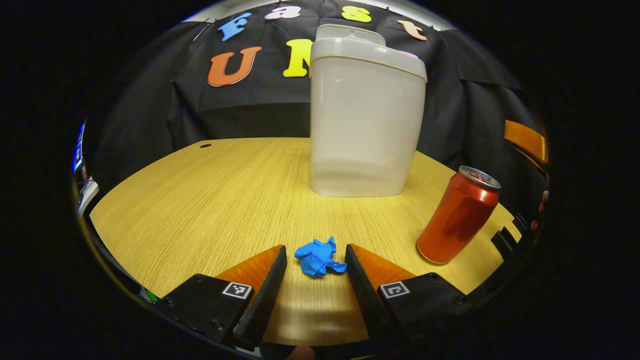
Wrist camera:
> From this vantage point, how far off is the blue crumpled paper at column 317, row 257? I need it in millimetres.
123 mm.
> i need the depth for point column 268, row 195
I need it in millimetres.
238 mm.
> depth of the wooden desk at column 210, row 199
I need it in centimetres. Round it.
21 cm.
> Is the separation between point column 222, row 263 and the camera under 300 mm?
Yes.
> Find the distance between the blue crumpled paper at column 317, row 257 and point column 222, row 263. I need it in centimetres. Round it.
10 cm.
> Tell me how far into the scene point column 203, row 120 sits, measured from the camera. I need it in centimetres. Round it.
57 cm.
